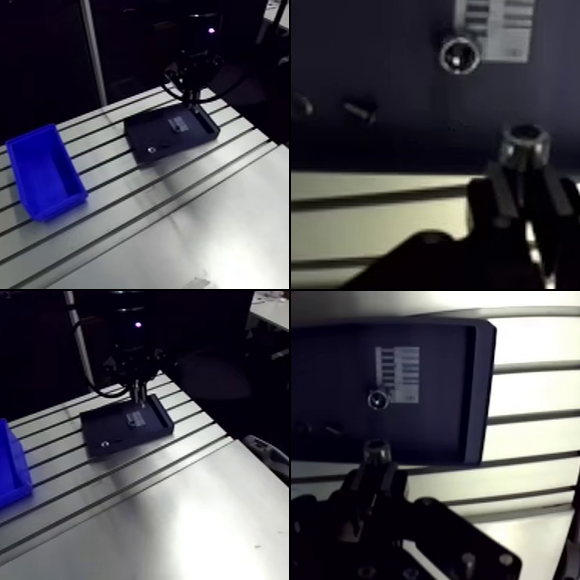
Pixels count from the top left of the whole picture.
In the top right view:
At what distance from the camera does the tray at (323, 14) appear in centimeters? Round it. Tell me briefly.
I'd say 24 centimeters.

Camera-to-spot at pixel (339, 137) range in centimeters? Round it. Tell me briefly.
Looks like 27 centimeters.

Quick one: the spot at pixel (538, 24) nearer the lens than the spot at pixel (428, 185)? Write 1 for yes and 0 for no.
1

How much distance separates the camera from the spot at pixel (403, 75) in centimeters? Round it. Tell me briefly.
I'd estimate 26 centimeters.

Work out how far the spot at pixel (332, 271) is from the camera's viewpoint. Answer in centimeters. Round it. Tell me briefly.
Around 34 centimeters.

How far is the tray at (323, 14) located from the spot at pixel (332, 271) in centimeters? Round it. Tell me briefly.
About 18 centimeters.

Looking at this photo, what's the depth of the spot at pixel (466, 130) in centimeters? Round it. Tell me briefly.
Close to 27 centimeters.

